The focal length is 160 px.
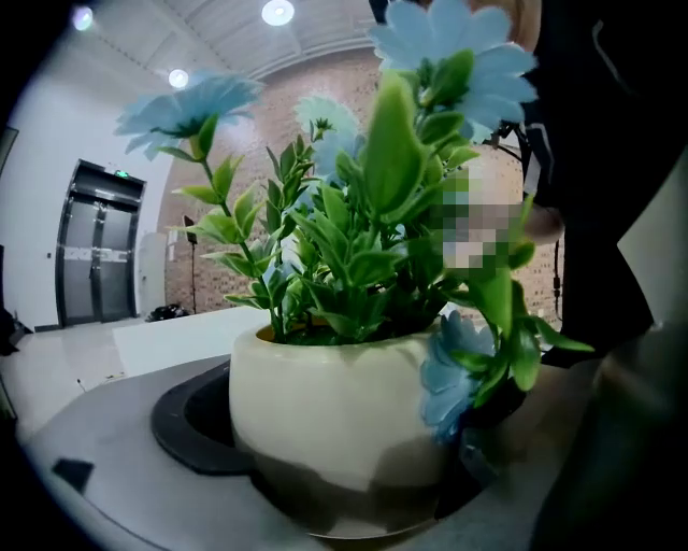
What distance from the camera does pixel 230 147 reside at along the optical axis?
2.093 metres

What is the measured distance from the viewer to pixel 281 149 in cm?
186.7

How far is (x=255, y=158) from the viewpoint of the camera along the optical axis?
1956 mm

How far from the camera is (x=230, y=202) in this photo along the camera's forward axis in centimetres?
202.5

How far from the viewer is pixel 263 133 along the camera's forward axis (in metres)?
1.947

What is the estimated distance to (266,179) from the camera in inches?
74.84

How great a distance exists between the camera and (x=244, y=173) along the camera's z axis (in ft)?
6.514

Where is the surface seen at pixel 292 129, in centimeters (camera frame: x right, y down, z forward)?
(-81.2, -212.1, 184.2)

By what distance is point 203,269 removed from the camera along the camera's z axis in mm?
2126

